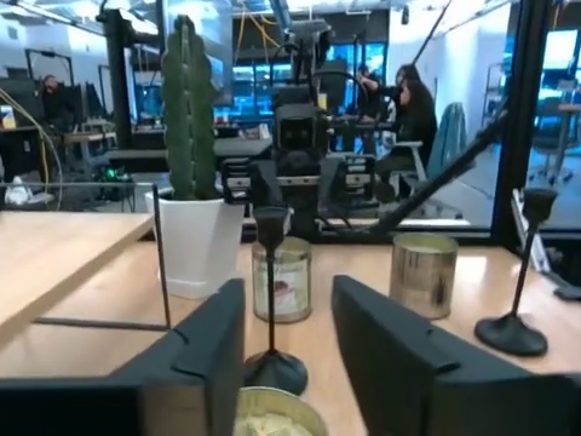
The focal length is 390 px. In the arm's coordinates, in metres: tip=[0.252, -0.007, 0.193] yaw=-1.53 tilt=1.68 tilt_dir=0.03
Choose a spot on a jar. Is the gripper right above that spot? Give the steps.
Jar: pixel (275, 417)
Where the gripper would land: below the image
Gap right in the image: about 0.002 m
Gap up in the image: about 0.103 m
Image right, in the arm's axes = (cos(yaw), sin(yaw)) = (cos(-1.53), sin(-1.53)) = (0.041, -0.999)
Image up, in the arm's axes = (-sin(yaw), cos(yaw)) = (0.999, 0.041)
Move = gap right * image right + gap up * image up = 0.002 * (0.041, -0.999) + 0.103 * (0.999, 0.041) = (0.103, 0.002) m
Goal = tip + move = (0.252, -0.007) + (0.103, 0.002) = (0.355, -0.005) m
Distance to move = sqrt(0.103^2 + 0.002^2) = 0.103 m
Lined up (within 0.02 m)? 0.103 >= 0.02, so no
